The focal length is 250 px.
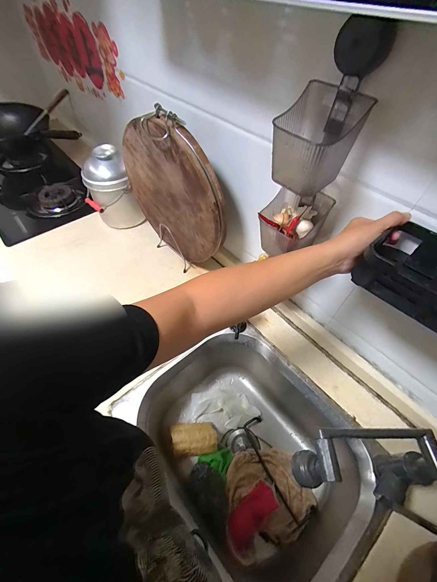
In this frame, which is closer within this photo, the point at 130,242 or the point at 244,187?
the point at 244,187

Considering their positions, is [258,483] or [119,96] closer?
[258,483]

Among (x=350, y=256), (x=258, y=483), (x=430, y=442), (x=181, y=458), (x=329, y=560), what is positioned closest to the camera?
(x=350, y=256)

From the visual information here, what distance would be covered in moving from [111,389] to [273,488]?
0.57 meters

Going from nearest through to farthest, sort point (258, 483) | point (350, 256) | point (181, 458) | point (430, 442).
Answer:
point (350, 256), point (430, 442), point (258, 483), point (181, 458)

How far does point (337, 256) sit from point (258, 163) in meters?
0.44

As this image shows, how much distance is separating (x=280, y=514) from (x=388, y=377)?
0.41 meters

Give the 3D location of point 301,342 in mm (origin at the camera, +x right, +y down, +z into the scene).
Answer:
(221, 139, 680)

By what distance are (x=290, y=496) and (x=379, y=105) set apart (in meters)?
0.80

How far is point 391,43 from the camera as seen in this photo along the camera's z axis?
29.6 cm

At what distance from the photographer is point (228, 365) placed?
2.588ft

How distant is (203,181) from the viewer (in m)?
0.53

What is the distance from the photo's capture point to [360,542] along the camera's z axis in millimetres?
449

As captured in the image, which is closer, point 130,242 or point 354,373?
point 354,373

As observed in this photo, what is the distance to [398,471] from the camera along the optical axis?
17.64 inches

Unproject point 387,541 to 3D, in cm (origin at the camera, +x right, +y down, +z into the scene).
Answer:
(29.8, 44.1, 44.8)

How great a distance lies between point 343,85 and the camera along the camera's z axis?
1.148ft

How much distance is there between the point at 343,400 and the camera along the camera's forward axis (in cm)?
58.6

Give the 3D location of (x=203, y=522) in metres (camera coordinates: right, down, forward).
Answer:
(-0.036, 0.544, 0.599)

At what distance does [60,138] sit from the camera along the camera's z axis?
48.00 inches

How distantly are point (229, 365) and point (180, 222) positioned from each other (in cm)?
45.5

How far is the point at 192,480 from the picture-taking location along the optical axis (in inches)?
24.81

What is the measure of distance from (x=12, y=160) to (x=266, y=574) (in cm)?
192.5
